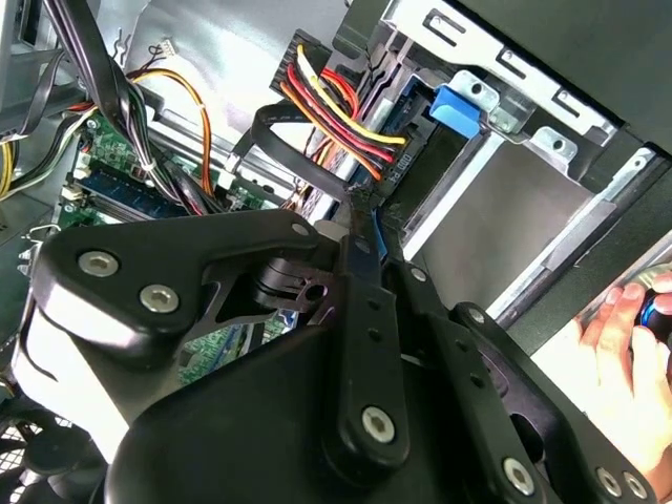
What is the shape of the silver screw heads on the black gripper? The silver screw heads are round.
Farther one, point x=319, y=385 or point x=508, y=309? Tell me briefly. Point x=508, y=309, I'd say.
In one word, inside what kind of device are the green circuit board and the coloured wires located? Computer
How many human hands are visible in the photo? One human hand is visible.
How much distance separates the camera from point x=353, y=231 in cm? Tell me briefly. About 12.6 centimeters.
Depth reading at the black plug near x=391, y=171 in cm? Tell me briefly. 14.4 centimeters.
